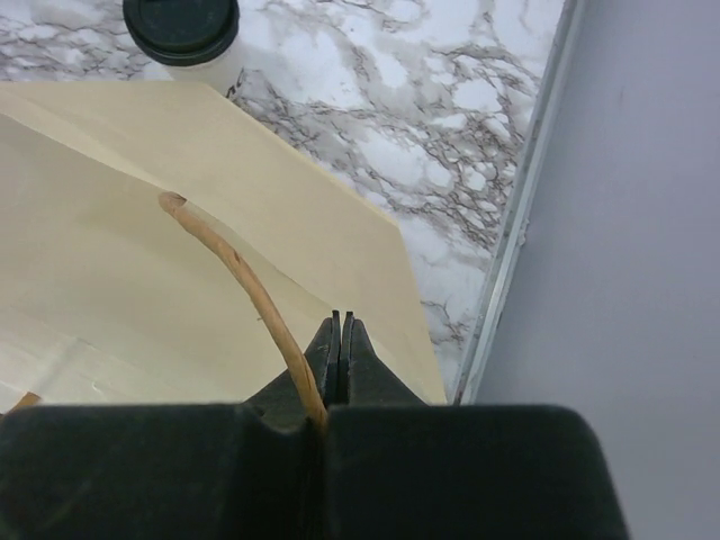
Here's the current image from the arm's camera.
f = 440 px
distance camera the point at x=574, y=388 38.4 centimeters
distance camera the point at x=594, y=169 45.5 centimeters
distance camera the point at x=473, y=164 50.5 centimeters
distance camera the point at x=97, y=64 44.3 centimeters
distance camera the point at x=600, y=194 43.3 centimeters
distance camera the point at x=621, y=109 44.1 centimeters
